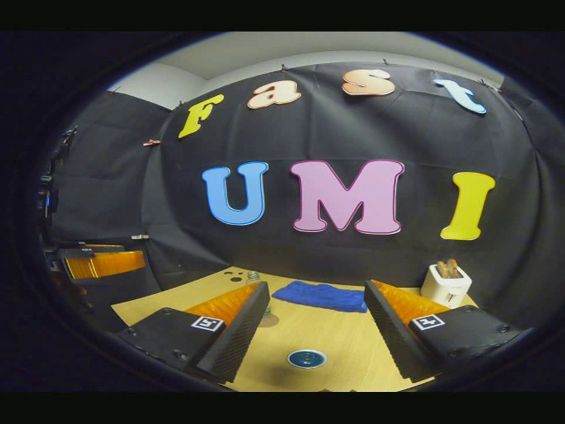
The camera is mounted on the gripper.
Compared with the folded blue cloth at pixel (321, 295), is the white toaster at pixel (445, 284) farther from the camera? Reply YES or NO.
NO
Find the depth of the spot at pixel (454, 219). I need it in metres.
0.467 metres
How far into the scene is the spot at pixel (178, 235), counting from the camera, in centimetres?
92.1 centimetres
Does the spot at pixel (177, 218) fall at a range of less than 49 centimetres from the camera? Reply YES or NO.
NO
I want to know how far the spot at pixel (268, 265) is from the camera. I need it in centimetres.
82.8 centimetres
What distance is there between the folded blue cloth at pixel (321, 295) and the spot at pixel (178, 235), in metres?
0.807 metres
